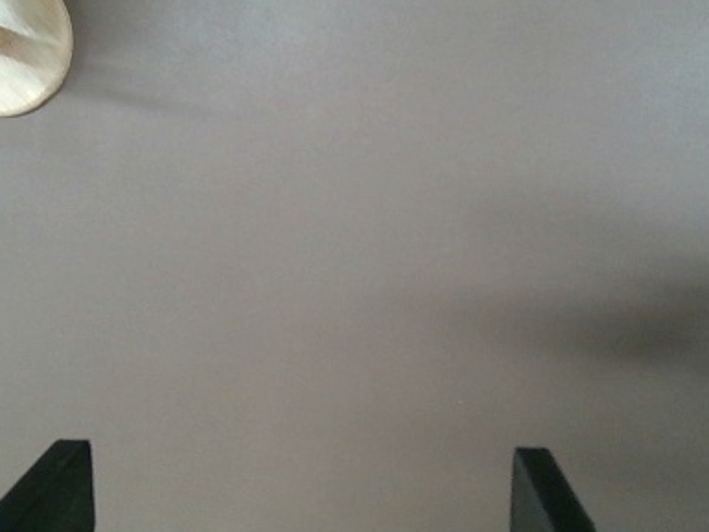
Operator: How much distance separates the camera from point (549,34)?
[1] 0.558 m [2] 0.374 m
Robot: 1
Operator: the depth at point (450,159)?
[1] 0.587 m [2] 0.280 m [3] 0.134 m [4] 0.064 m
Robot: 1
Operator: Estimate, in the real 3D scene, the distance from point (549,34) to point (450,159).
[1] 0.060 m [2] 0.014 m [3] 0.029 m [4] 0.127 m
Robot: 4
Operator: How far does point (23,87) sit from point (67,107)?
[1] 0.022 m [2] 0.037 m [3] 0.007 m [4] 0.013 m
Robot: 2
Operator: distance camera point (23,87)
[1] 0.307 m [2] 0.576 m [3] 0.164 m [4] 1.080 m
Robot: 2
Operator: Depth of point (575,378) from the viewer?
[1] 0.630 m [2] 1.181 m
Robot: 1
Operator: What's the distance from my viewpoint to point (67,107)?
[1] 0.273 m [2] 0.592 m
Robot: 2
